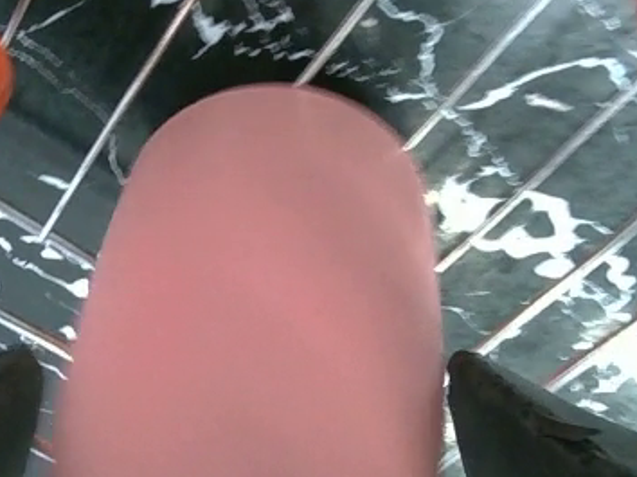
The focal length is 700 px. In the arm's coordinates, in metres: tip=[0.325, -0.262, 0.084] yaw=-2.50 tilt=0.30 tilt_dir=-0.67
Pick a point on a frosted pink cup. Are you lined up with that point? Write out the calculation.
Frosted pink cup: pixel (247, 440)
Where the gripper would land: (247, 362)
Offset right in the picture ≈ 0.004 m
Offset up in the picture ≈ 0.021 m (as if seen from straight overhead; perspective puts the point's pixel below the landing spot)
Picture right, in the arm's axes = (cos(yaw), sin(yaw)) = (cos(-2.50), sin(-2.50)) = (-0.801, -0.598)
Picture up, in the arm's axes = (-sin(yaw), cos(yaw)) = (0.598, -0.801)
Move = offset right × picture right + offset up × picture up = 0.004 × (-0.801, -0.598) + 0.021 × (0.598, -0.801) = (0.009, -0.019) m
New position = tip + move = (0.325, -0.262) + (0.009, -0.019) = (0.334, -0.281) m
Distance to move = √(0.009² + (-0.019)²) = 0.021 m
Lined up (within 0.02 m)? 0.021 ≥ 0.02, so no
